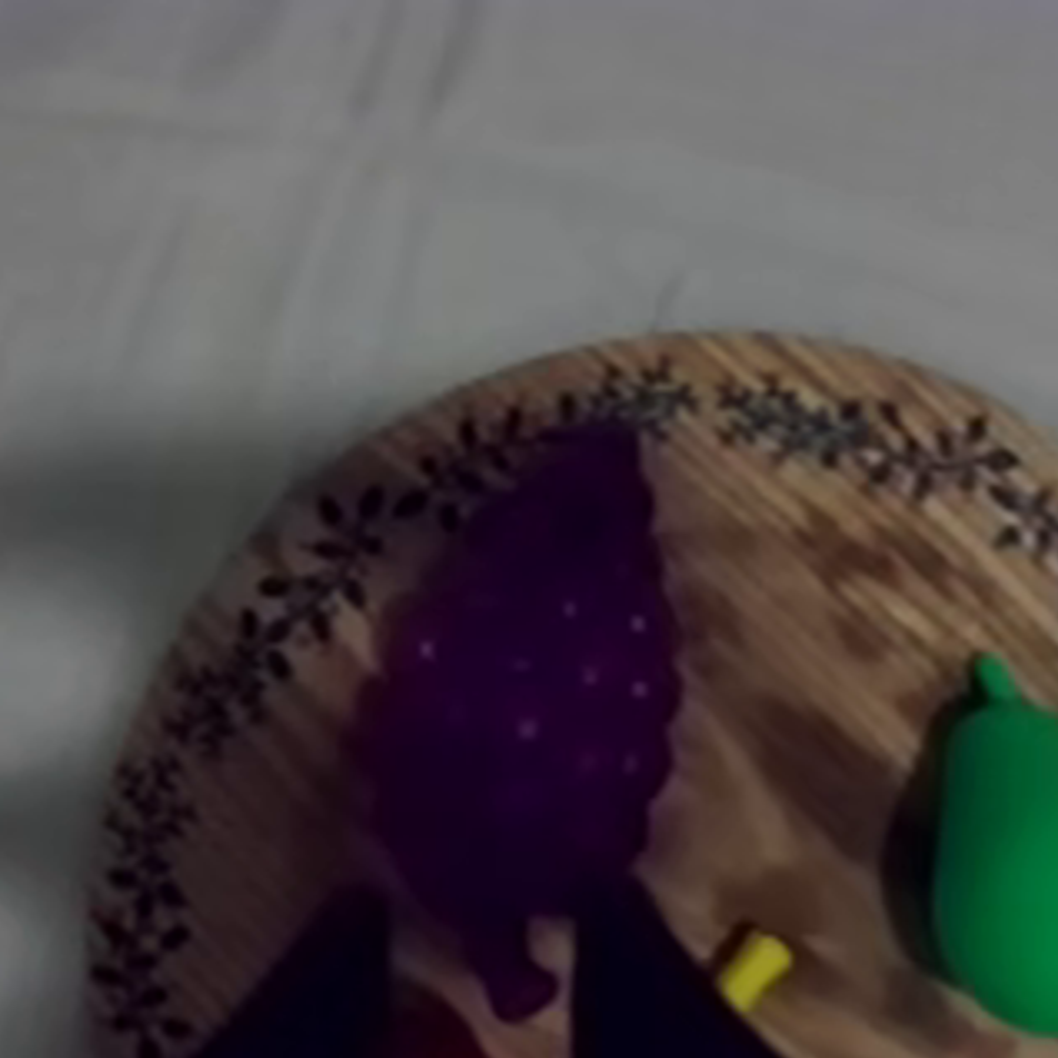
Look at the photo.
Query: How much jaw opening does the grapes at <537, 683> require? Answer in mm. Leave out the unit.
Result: 64
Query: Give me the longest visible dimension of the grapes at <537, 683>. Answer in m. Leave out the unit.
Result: 0.096
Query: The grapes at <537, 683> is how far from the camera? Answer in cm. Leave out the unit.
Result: 25.4
